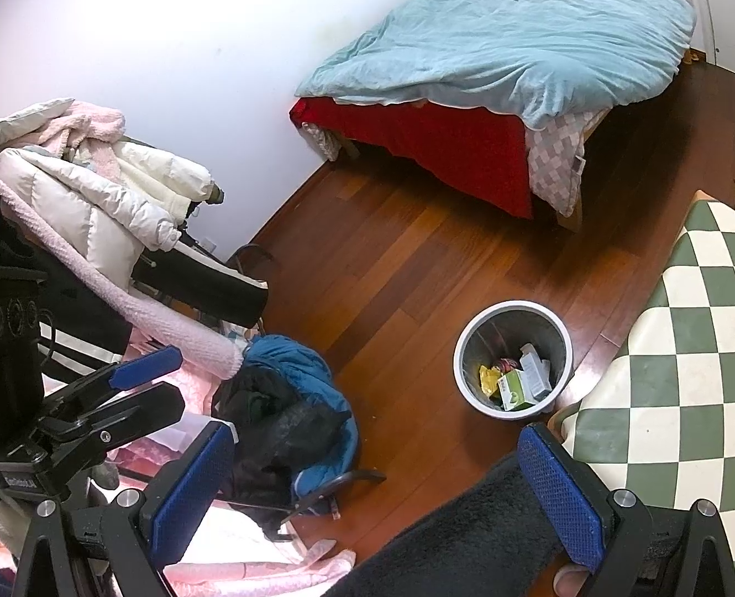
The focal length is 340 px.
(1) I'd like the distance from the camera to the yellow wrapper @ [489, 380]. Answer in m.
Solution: Roughly 0.718 metres
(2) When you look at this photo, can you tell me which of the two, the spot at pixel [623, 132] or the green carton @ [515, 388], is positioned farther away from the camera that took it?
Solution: The spot at pixel [623, 132]
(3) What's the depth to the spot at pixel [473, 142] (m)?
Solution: Roughly 0.897 metres
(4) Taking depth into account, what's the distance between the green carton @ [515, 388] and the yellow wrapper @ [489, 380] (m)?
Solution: Roughly 0.070 metres
